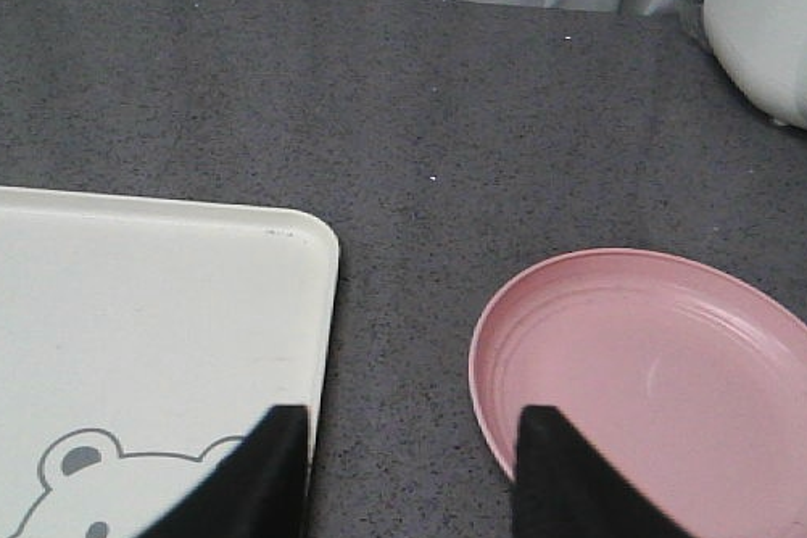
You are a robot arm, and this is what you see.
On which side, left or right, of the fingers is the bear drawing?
Left

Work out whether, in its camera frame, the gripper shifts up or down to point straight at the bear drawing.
Down

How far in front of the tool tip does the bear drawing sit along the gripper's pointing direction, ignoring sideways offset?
197 millimeters

